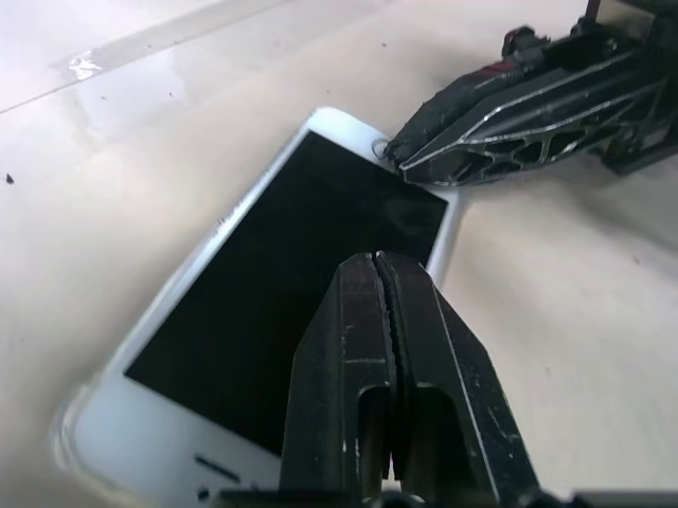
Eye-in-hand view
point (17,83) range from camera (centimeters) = 14
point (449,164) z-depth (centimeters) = 12
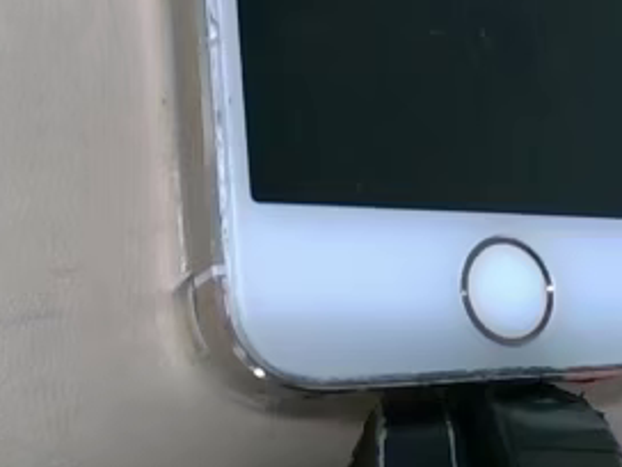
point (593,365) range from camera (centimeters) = 9
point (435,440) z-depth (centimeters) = 8
